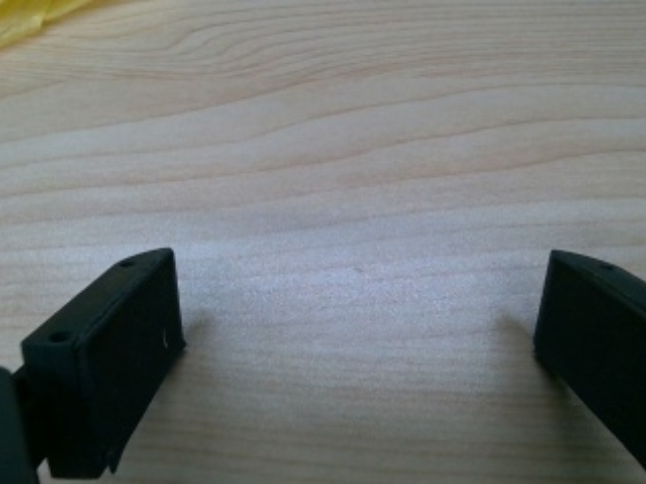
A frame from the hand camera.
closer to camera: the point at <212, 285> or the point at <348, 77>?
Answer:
The point at <212, 285>
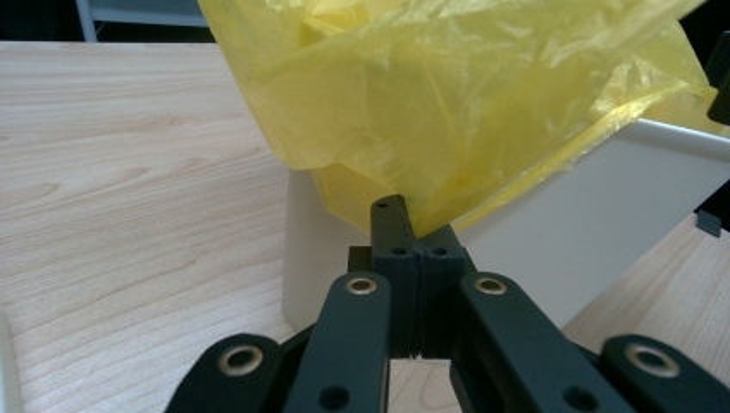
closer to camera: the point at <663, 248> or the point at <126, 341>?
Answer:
The point at <126, 341>
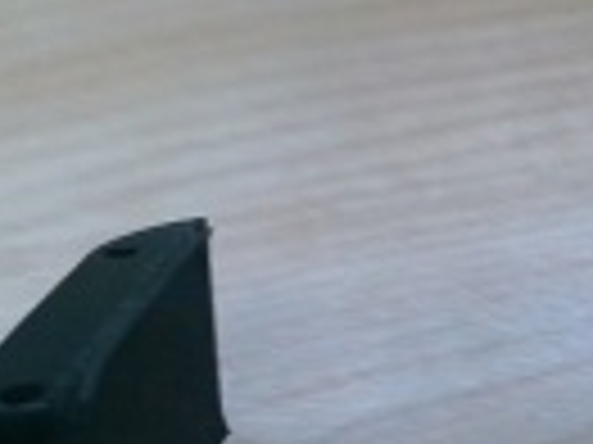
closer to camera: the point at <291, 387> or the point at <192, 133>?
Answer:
The point at <291, 387>
